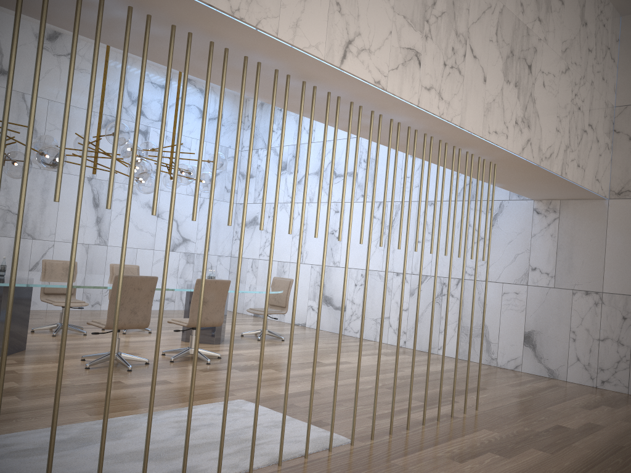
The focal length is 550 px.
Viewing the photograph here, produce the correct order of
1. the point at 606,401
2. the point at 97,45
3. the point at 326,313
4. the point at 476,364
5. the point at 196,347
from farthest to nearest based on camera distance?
the point at 326,313 → the point at 476,364 → the point at 606,401 → the point at 196,347 → the point at 97,45

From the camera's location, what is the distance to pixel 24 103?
9.45m

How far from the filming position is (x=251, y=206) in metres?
12.4

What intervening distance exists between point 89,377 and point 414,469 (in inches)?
129

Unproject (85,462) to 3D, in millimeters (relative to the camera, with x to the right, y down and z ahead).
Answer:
(-1342, 1317, 3186)

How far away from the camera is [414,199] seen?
371 inches

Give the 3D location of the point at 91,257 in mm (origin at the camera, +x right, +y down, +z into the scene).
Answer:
(-4255, 404, 10381)

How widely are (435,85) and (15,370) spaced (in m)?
4.66

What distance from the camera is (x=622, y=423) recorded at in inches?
212

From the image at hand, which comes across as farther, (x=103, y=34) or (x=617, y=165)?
(x=617, y=165)

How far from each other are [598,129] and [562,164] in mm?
1307

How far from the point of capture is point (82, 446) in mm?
3422

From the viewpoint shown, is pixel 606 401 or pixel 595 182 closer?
pixel 606 401

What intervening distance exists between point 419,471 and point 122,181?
8.87 metres

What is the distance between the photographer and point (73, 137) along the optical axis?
10053 millimetres

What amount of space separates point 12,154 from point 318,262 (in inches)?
248

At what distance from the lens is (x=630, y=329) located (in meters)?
6.96

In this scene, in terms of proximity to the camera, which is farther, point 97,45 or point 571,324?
point 571,324

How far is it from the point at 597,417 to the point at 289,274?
6.83m

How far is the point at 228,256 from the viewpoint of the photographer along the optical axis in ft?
41.8

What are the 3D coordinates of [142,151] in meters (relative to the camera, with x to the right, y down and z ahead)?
(-2.23, -1.09, 7.04)

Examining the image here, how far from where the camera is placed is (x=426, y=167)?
9.31 meters

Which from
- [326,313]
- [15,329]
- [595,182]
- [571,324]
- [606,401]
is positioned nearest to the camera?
[15,329]
